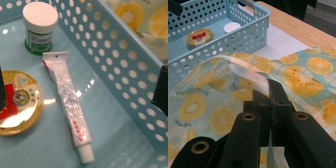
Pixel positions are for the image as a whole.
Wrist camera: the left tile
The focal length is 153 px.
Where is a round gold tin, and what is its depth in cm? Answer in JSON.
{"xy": [22, 101], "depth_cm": 15.9}
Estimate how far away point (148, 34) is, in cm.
22.4
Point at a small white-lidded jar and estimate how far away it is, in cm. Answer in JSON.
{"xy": [40, 26], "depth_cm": 16.7}
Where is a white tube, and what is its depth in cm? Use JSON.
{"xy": [70, 101], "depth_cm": 17.3}
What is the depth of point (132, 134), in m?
0.189
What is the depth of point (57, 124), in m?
0.178
